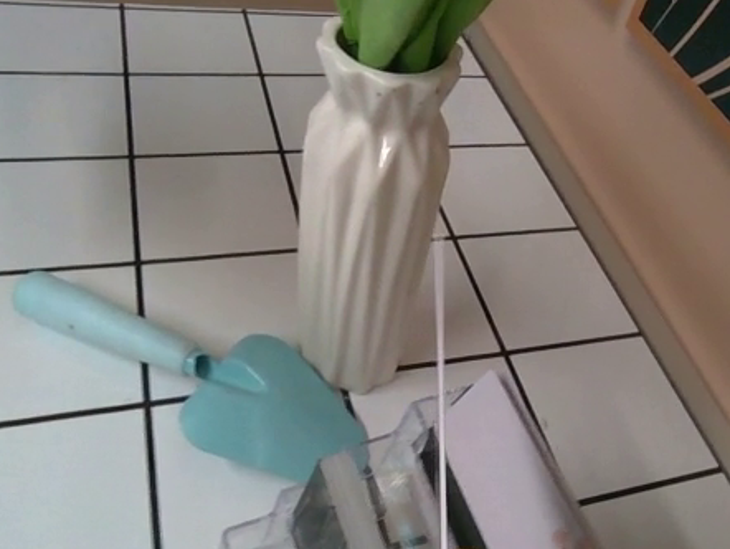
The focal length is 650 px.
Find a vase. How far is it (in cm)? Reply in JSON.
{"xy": [375, 161], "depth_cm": 23.9}
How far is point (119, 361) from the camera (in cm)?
33.9
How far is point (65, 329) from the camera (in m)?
0.327
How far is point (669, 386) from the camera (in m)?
0.402
